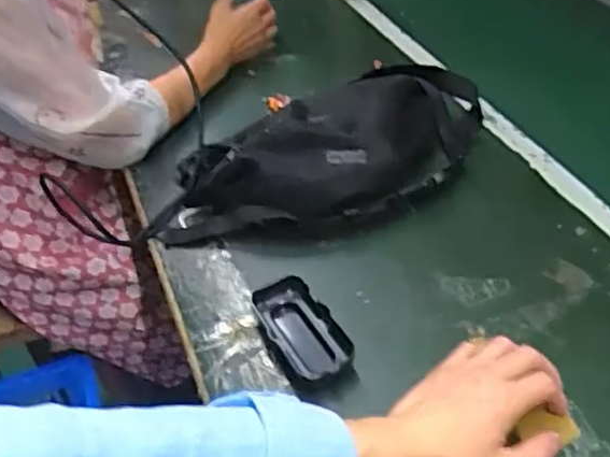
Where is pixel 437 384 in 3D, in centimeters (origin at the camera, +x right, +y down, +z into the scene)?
(9.6, 11.3, 49.5)

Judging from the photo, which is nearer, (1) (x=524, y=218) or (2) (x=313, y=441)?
(2) (x=313, y=441)

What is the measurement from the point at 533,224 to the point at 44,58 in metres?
0.495

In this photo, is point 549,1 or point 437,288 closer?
point 437,288

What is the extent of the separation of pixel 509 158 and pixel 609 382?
278mm

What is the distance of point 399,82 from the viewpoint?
739 millimetres

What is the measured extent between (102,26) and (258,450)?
768mm

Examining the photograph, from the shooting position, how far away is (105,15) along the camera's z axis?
0.974 m

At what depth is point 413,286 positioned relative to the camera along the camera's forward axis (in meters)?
0.622

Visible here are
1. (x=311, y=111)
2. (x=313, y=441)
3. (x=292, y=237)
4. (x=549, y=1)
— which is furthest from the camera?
(x=549, y=1)

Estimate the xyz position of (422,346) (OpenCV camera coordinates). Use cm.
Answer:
(10.2, 10.3, 59.3)

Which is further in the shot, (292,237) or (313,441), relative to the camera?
(292,237)

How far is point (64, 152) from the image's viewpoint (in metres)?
0.746

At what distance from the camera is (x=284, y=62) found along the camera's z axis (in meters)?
0.921

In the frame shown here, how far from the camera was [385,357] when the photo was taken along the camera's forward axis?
1.970 feet

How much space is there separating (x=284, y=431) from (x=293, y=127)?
1.237 ft

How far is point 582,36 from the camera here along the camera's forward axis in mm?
1051

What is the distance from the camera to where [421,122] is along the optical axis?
0.715 meters

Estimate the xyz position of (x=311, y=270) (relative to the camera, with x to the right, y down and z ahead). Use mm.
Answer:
(7, 40, 653)

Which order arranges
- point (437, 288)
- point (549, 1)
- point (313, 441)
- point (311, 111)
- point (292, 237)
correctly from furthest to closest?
point (549, 1), point (311, 111), point (292, 237), point (437, 288), point (313, 441)

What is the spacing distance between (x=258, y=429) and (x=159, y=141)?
0.456 metres

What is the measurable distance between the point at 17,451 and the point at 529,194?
543 mm

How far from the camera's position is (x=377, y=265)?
0.640m
